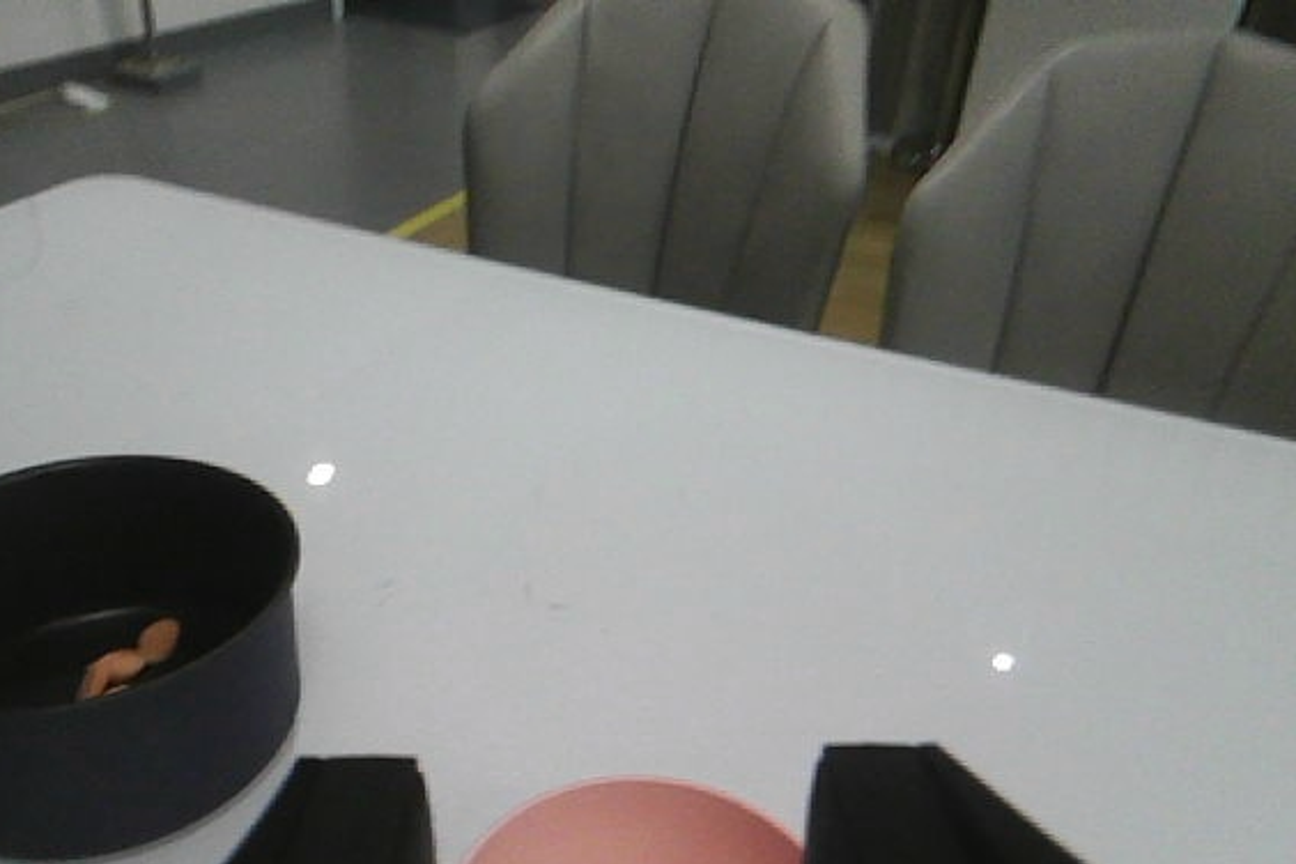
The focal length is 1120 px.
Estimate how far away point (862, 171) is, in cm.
114.4
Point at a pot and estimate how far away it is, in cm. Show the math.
Location: (35, 573)
Endpoints: (81, 460), (81, 855)
Apparent size = 855 - 460 = 395 px
True size ~ 17.5 cm
Distance from the camera = focal length * true size / apparent size = 1120 * 17.5 / 395 = 49.6 cm
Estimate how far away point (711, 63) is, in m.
1.25
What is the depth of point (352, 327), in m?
0.85
